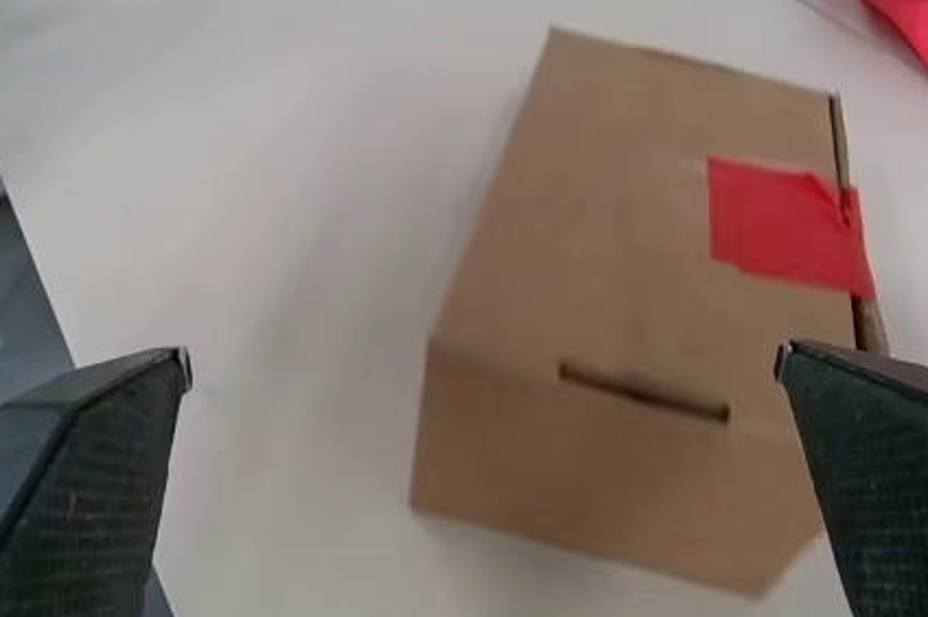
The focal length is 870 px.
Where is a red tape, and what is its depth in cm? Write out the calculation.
Pixel: (782, 224)
Edge pixels: (711, 207), (862, 241)
Span in the image = sqrt((862 - 711)**2 + (241 - 207)**2) = 155 px
True span ~ 3.8 cm
Depth = focal length * true span / span in the image = 870 * 3.8 / 155 = 21.3 cm
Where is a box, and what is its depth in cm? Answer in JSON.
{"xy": [607, 414], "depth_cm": 17.2}
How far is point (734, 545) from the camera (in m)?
0.189
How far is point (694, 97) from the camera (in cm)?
26.0
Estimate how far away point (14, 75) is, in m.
0.350
